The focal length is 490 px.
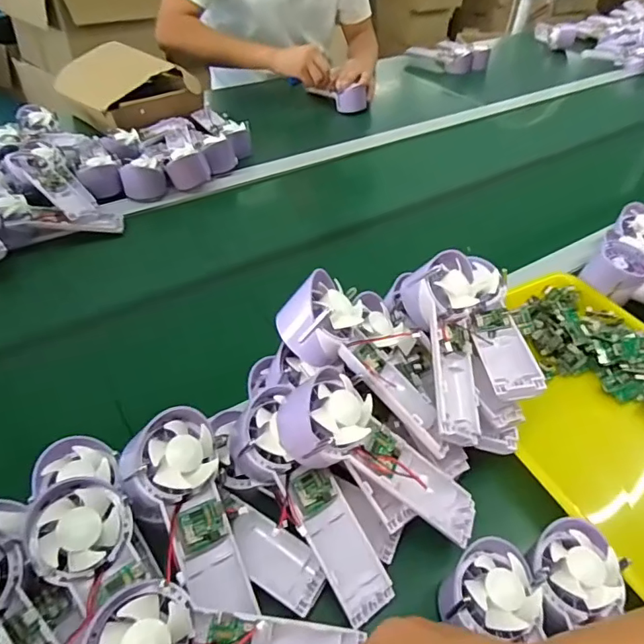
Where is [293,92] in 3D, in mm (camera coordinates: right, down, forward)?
(-67, -551, 1175)

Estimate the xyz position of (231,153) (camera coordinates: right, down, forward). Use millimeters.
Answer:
(-150, -279, 809)

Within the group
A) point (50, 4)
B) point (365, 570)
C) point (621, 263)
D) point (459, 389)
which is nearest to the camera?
point (365, 570)

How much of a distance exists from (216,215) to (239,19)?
0.538 metres

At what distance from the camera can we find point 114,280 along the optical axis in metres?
0.677

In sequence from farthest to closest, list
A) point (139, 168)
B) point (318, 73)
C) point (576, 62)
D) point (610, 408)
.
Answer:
point (576, 62), point (318, 73), point (139, 168), point (610, 408)

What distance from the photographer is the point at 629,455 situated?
0.471 meters

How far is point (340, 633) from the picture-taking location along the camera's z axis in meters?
0.326

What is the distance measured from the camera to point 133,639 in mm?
264

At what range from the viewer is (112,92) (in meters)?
0.875

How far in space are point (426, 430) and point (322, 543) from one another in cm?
11.7

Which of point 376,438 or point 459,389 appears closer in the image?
point 376,438

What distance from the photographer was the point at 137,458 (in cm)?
32.9

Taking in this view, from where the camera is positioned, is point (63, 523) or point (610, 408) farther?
point (610, 408)

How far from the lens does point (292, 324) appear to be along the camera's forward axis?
15.27 inches

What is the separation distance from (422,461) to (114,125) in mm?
784

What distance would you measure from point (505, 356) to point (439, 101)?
3.397ft

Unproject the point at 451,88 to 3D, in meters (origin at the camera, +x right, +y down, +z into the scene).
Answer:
(0.327, -0.590, 1.241)

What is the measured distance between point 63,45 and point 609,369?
2187mm

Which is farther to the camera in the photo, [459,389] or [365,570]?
[459,389]

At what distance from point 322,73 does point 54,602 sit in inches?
38.91

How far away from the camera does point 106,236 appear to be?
2.219ft

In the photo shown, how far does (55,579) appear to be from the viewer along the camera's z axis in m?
0.306
